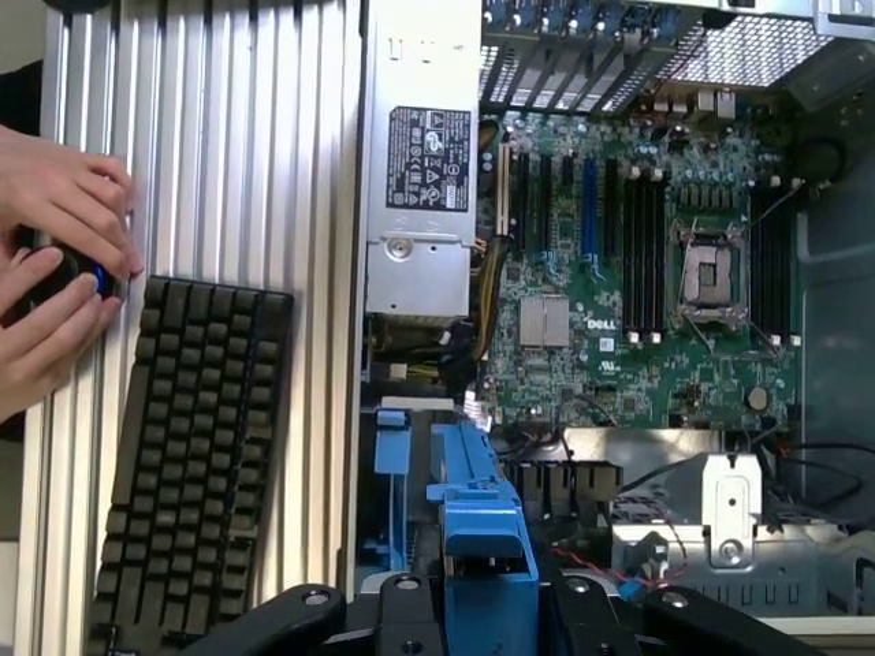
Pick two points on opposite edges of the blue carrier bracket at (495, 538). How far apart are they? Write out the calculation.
Physical span ≈ 1.7 cm
Endpoints: (444, 546), (526, 534)
Apparent span = √((526 - 444)² + (546 - 534)²) = 83 px
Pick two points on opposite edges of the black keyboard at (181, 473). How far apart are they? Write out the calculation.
Physical span ≈ 12.1 cm
Endpoints: (117, 463), (264, 487)
Apparent span = √((264 - 117)² + (487 - 463)²) = 149 px
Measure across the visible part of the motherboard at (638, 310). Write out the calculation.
Physical span ≈ 28.2 cm
Endpoints: (636, 425), (643, 119)
Apparent span = √((643 - 636)² + (425 - 119)²) = 306 px
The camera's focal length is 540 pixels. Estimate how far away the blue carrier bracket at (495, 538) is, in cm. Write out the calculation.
Depth = focal length · physical span / apparent span = 540 · 1.7 / 83 = 11.1 cm
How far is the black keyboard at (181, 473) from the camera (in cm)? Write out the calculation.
Depth = focal length · physical span / apparent span = 540 · 12.1 / 149 = 43.9 cm
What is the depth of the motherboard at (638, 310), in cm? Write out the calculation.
Depth = focal length · physical span / apparent span = 540 · 28.2 / 306 = 49.8 cm
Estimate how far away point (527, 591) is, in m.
0.102
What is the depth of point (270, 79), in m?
0.494
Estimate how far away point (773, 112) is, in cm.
49.3
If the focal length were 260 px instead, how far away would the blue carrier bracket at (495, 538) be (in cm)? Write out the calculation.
Depth = focal length · physical span / apparent span = 260 · 1.7 / 83 = 5.3 cm
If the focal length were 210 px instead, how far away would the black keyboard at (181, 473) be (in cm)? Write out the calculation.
Depth = focal length · physical span / apparent span = 210 · 12.1 / 149 = 17.1 cm
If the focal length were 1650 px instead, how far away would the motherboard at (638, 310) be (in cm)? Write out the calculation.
Depth = focal length · physical span / apparent span = 1650 · 28.2 / 306 = 152.1 cm
